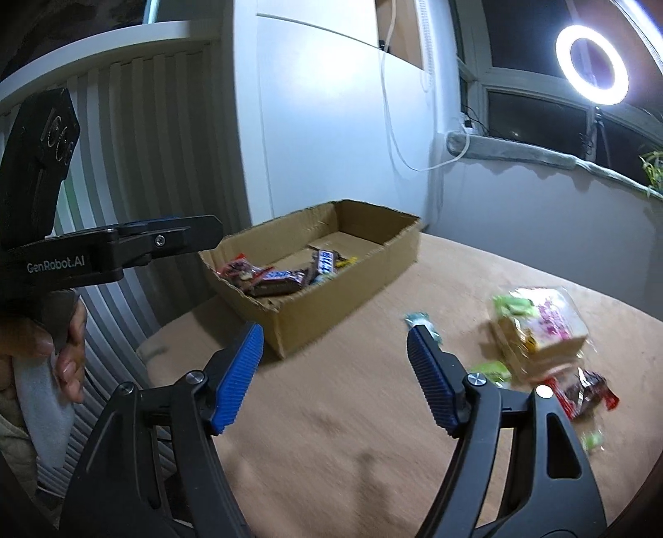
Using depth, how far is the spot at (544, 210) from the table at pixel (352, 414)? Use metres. Around 0.757 m.
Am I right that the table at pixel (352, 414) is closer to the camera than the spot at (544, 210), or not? Yes.
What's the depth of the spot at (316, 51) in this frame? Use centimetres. Around 31.5 cm.
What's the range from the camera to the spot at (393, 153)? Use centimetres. Around 56.1 cm.
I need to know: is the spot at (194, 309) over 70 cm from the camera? No.
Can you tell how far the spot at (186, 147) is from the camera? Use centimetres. Around 34.0 cm.
